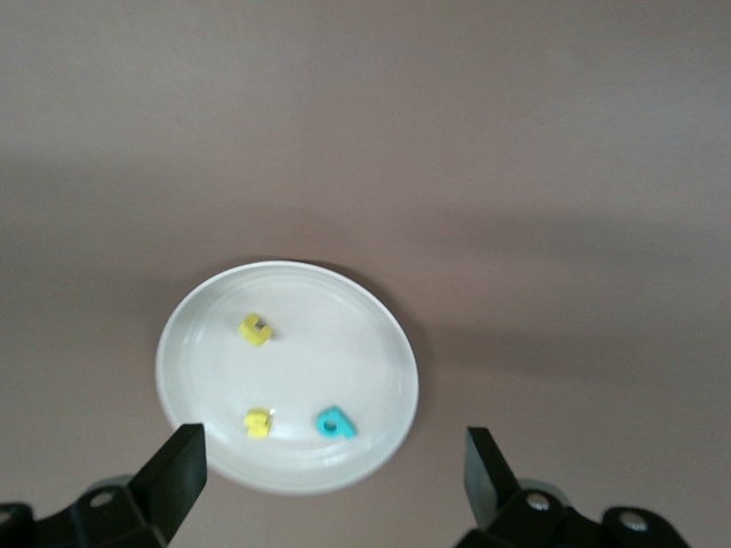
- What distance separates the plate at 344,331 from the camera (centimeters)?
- about 34.1 centimeters
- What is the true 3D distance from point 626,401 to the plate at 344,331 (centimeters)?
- about 23.1 centimeters
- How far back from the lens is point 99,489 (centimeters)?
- about 10.8 centimeters
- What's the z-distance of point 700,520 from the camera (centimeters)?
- about 37.7 centimeters
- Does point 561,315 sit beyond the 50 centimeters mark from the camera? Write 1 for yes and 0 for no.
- 0
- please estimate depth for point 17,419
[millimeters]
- about 389 millimeters
